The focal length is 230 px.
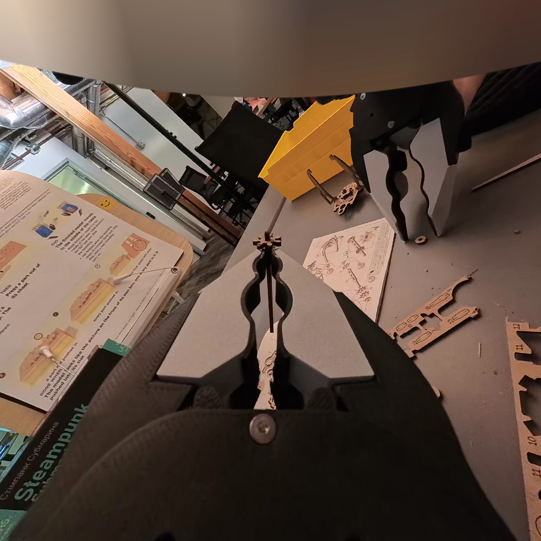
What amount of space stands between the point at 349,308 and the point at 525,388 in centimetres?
13.1

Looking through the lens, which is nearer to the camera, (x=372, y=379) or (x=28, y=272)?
(x=372, y=379)

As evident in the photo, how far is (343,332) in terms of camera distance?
3.05 inches

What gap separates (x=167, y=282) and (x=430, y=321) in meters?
0.363

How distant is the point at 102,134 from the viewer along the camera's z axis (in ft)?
8.125

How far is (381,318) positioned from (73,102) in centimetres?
351.8

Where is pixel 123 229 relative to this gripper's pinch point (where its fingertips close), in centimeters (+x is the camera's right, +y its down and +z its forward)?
(-26.3, -6.0, 25.4)

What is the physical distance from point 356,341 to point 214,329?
0.157ft

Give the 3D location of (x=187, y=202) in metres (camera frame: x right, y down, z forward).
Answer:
(-1.043, -0.855, 2.863)

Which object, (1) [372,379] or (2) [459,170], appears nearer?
(1) [372,379]

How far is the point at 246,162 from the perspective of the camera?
1012 mm

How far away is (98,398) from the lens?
0.060 metres

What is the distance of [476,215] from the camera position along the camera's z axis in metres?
0.212

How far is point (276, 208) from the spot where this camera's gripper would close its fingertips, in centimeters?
50.8

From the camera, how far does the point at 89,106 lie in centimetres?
308.5

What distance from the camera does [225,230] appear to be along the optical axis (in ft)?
10.153

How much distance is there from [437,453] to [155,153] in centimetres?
587.4

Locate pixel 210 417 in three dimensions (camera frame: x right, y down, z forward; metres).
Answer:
(-0.014, 0.034, 0.052)

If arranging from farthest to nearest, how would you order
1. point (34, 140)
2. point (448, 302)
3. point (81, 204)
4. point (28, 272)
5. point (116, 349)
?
1. point (34, 140)
2. point (81, 204)
3. point (28, 272)
4. point (116, 349)
5. point (448, 302)

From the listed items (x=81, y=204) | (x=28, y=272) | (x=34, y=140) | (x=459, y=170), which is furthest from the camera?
(x=34, y=140)

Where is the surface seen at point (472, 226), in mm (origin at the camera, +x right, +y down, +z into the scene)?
(186, -40, 209)

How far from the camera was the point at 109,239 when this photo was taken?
39.3 cm

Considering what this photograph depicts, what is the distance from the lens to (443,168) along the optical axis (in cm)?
19.7

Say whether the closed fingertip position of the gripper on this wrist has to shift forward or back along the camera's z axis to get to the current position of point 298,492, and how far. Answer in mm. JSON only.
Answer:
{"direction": "back", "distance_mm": 111}

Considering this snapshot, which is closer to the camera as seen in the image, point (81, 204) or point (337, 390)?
point (337, 390)

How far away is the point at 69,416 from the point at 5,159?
3.921 m

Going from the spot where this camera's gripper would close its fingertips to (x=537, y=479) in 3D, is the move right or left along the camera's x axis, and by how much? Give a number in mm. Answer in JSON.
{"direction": "right", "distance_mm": 131}
